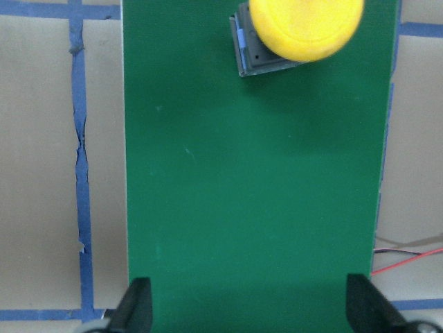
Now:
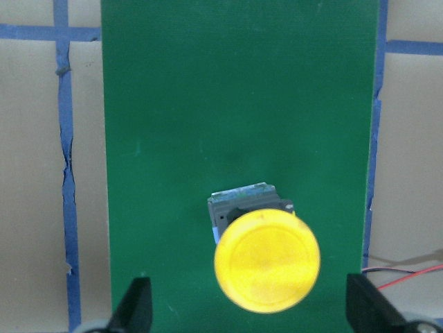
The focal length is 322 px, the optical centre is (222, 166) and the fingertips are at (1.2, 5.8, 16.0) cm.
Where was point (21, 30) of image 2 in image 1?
[34, 8]
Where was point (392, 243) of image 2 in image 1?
[400, 225]
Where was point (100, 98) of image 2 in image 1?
[115, 77]
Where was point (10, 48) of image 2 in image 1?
[22, 26]
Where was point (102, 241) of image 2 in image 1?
[115, 220]
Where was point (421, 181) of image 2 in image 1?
[430, 165]
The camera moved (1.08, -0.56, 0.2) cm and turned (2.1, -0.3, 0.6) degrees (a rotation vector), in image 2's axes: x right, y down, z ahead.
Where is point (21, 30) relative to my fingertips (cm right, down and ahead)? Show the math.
Match in image 1: (34, 8)
Lens distortion: small
With the camera's turn undone = (34, 8) rotated by (-2.1, 0.3, -0.6) degrees = (38, 25)
Parallax in x = 38 - 21 = 17 px
Pixels from centre = 38 - 222 = -184 px
Depth = (focal length × move right - pixels from centre × move ahead) / parallax = (322 × 1.08 - (-184) × 0.2) / 17 = (347.76 - (-36.8)) / 17 = 384.56 / 17 = 22.6 cm
Right of the camera = (x - centre x) × depth / focal length = (21 - 222) × 22.6 / 322 = -14.1 cm
Down from the camera = (y - centre y) × depth / focal length = (30 - 166) × 22.6 / 322 = -9.5 cm
From the fingertips = (right, down, depth) - fingertips = (-14.1, -9.5, 22.6) - (1.2, 5.8, 16.0) = (-15.3, -15.3, 6.6) cm
If I closed now, would that point be between the fingertips? no
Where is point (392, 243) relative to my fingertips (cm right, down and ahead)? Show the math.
Match in image 1: (400, 225)
Lens distortion: small
With the camera's turn undone = (400, 225) rotated by (-2.1, 0.3, -0.6) degrees = (404, 236)
Parallax in x = 404 - 392 = 12 px
Pixels from centre = 404 - 222 = 182 px
Depth = (focal length × move right - pixels from centre × move ahead) / parallax = (322 × 1.08 - 182 × 0.2) / 12 = (347.76 - 36.4) / 12 = 311.36 / 12 = 25.9 cm
Right of the camera = (x - centre x) × depth / focal length = (392 - 222) × 25.9 / 322 = 13.7 cm
Down from the camera = (y - centre y) × depth / focal length = (243 - 166) × 25.9 / 322 = 6.2 cm
From the fingertips = (right, down, depth) - fingertips = (13.7, 6.2, 25.9) - (1.2, 5.8, 16.0) = (12.5, 0.4, 9.9) cm
If I closed now, would that point be between the fingertips? no
